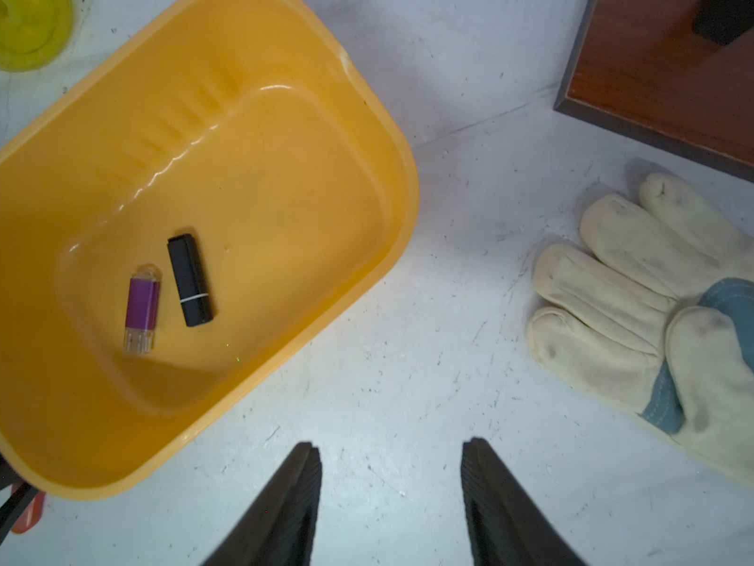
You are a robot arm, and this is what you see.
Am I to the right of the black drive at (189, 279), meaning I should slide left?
Yes.
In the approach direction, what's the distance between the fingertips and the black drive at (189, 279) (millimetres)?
About 122 millimetres along the axis.
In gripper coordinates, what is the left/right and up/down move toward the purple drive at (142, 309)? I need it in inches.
The gripper should go 6.5 inches left and 0.9 inches down.
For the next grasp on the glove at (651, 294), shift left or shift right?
Confirmed: right.
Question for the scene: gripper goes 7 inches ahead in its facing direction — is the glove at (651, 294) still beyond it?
No.
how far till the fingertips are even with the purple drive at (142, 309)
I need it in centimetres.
Around 11.5 centimetres forward.
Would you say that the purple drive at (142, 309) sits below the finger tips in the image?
No.
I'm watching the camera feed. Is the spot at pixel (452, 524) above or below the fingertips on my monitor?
The spot at pixel (452, 524) appears below the fingertips in the shot.
